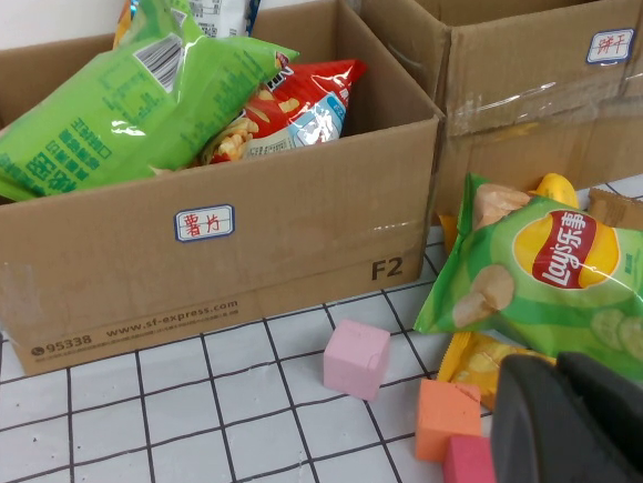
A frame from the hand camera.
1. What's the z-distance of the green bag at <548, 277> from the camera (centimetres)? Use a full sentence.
From the look of it, the green bag at <548, 277> is 43.2 centimetres from the camera.
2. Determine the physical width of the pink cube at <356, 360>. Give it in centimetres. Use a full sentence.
The real-world width of the pink cube at <356, 360> is close to 4.2 centimetres.
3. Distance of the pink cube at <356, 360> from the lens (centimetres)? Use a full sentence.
The z-distance from the camera to the pink cube at <356, 360> is 43.4 centimetres.
